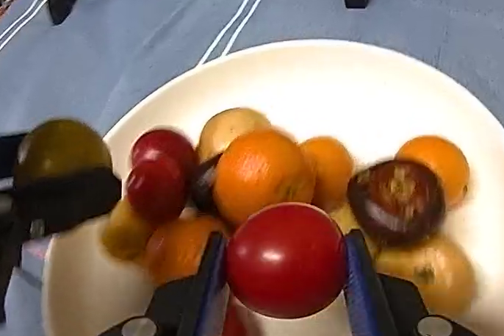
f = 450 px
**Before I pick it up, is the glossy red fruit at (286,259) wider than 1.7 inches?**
no

